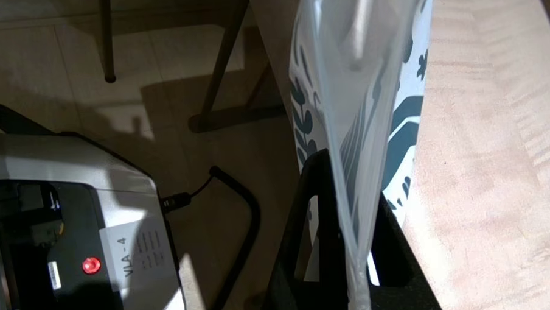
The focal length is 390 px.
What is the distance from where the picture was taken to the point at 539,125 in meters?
0.275

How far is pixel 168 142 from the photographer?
99.8 centimetres

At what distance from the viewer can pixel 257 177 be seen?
3.342 feet

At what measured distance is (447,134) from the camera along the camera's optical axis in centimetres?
24.8

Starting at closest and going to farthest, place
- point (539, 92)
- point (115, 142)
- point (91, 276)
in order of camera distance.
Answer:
point (539, 92) → point (91, 276) → point (115, 142)

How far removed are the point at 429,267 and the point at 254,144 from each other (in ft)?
2.761

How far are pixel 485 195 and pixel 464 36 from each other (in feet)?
0.376

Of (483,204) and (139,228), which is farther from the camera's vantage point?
(139,228)

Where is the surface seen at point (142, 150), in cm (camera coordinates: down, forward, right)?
(-1.1, 97.8, -32.1)

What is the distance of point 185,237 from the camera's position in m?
0.932

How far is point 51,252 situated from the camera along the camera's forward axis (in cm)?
65.2

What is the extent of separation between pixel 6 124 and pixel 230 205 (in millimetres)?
484

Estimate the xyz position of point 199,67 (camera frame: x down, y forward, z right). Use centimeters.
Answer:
(-23.3, 108.0, -20.0)

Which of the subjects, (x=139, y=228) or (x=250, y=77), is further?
(x=250, y=77)

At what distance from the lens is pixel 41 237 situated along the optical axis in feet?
2.173

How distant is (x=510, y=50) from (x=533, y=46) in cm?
2.6

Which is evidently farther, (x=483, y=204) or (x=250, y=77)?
(x=250, y=77)

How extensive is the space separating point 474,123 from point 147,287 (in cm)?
59.3

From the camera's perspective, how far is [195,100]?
3.443ft

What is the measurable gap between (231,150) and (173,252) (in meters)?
0.373

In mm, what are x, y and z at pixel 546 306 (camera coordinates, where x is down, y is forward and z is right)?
(98, 234, 175)

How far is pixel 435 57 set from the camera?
0.858ft

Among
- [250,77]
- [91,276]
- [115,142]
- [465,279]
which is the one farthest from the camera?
[250,77]
